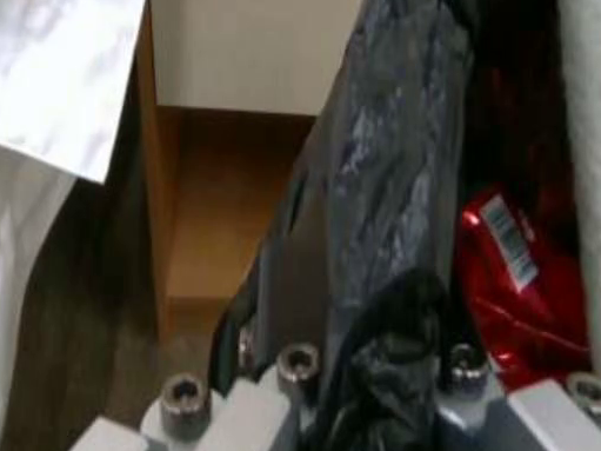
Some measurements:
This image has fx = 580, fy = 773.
The camera is separated from the crinkled black bag near (x=412, y=99) by 10.2 cm.
The camera depth at the spot at (x=421, y=205) is 9.7 cm.
Looking through the camera, the spot at (x=78, y=136) is about 21.5 cm away.
The spot at (x=282, y=442) lies at roughly 8.5 cm from the camera.
